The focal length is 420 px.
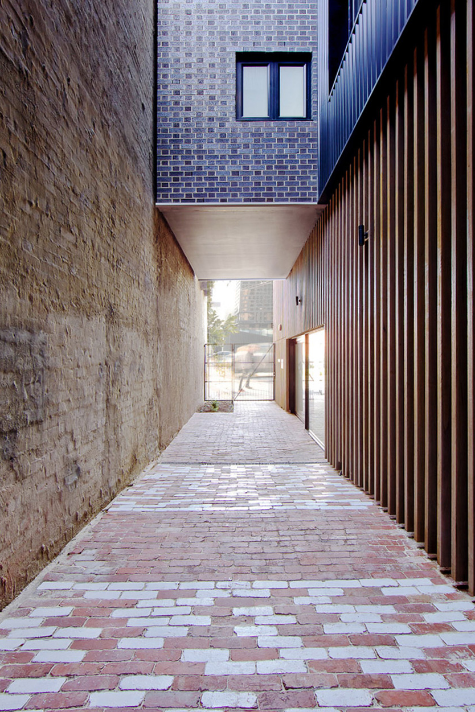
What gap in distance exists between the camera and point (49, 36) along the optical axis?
117 inches

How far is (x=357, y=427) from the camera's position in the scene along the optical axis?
478cm

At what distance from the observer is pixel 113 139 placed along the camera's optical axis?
4.30 m

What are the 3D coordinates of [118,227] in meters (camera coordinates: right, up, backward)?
(-1.26, 1.35, -4.50)

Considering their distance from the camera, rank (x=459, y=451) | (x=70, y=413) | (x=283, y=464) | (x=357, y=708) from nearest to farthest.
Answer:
1. (x=357, y=708)
2. (x=459, y=451)
3. (x=70, y=413)
4. (x=283, y=464)

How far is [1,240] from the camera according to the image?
242 centimetres

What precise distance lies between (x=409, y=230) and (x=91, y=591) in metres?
3.42

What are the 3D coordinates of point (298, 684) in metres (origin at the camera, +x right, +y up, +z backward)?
(0.26, -1.41, -1.79)

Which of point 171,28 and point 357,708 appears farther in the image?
point 171,28

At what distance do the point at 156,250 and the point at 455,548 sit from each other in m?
5.46

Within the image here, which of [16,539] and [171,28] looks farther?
[171,28]

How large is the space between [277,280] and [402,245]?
1119 centimetres

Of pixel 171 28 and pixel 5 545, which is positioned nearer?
pixel 5 545

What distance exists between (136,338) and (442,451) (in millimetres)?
3695

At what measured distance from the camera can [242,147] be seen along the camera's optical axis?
20.0ft

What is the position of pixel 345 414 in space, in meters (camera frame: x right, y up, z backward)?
(1.38, -0.75, -5.31)

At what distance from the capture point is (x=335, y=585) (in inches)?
101

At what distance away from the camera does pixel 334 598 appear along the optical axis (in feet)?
7.96

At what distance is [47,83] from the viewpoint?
2.93 metres

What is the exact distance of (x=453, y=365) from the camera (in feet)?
8.59

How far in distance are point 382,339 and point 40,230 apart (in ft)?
9.82

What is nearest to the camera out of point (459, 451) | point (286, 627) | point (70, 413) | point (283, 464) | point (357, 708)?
point (357, 708)

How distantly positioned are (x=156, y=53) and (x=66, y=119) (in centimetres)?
390
